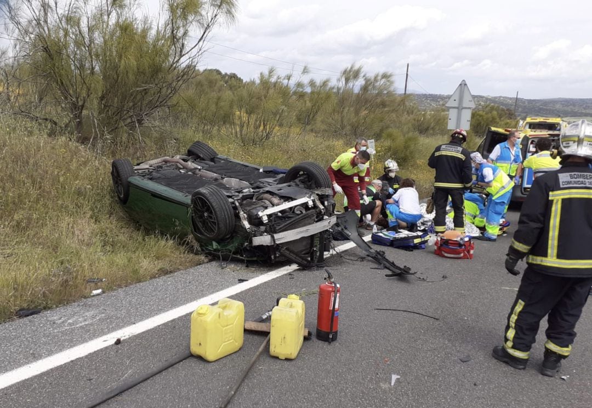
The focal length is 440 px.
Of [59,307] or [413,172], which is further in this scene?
[413,172]

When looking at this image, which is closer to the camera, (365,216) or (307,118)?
(365,216)

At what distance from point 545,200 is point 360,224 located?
4881mm

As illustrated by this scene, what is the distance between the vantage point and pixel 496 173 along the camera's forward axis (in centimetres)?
737

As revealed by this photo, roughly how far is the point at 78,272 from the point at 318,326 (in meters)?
2.45

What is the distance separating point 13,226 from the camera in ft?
17.3

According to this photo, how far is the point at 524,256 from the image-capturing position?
10.8ft

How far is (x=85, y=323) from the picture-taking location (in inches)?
137

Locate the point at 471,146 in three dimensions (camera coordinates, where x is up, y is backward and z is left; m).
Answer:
(2.54, -19.38, -7.68)

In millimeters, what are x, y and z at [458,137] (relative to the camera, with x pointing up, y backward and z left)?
(1045, -6934, -2550)

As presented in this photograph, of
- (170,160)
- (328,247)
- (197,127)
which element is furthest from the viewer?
(197,127)

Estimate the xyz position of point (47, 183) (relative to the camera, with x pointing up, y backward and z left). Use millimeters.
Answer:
(273, -6023, 3381)

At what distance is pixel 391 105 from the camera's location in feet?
56.9

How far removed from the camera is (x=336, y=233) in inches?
235

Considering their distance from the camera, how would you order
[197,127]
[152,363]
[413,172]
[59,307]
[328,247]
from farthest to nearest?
[413,172] > [197,127] > [328,247] > [59,307] > [152,363]

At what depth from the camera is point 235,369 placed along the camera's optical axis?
9.75 ft

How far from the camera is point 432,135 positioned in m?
22.4

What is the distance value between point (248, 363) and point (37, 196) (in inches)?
171

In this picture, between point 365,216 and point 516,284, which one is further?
point 365,216

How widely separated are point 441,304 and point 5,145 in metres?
6.08

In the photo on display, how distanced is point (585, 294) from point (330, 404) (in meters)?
1.99

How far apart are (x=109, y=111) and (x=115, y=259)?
14.1ft

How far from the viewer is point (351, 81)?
17.0m
